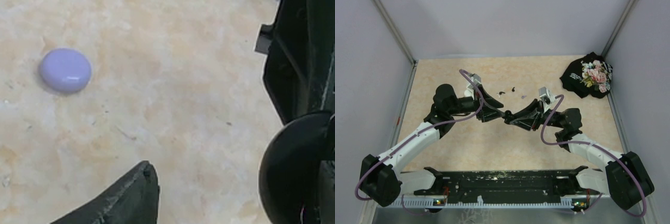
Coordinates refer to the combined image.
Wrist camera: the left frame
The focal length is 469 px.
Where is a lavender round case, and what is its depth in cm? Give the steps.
Position in the image: (65, 71)
Endpoints: (38, 71), (91, 71)
Apparent size = 91 - 38 = 53 px
Physical size ≈ 5.0 cm
Distance from the camera = focal length * physical size / apparent size = 469 * 5.0 / 53 = 44.2 cm
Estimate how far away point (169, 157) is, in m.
0.483
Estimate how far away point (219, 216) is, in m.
0.468
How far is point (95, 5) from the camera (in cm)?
56.2
